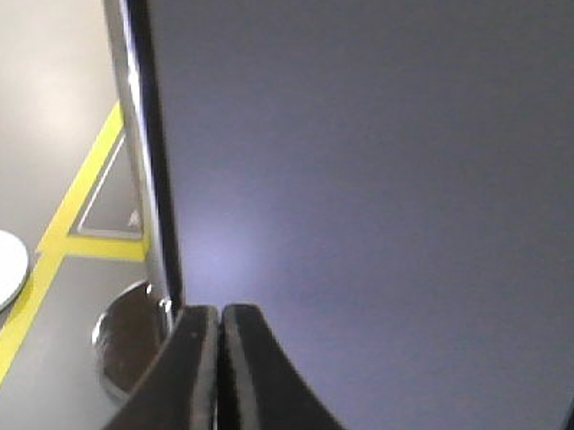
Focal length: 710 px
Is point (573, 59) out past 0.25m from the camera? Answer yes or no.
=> yes
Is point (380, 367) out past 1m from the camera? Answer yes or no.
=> no
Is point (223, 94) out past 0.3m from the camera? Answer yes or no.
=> yes
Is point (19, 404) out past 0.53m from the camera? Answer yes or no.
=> yes
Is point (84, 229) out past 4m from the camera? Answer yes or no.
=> no
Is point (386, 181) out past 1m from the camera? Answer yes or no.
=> no
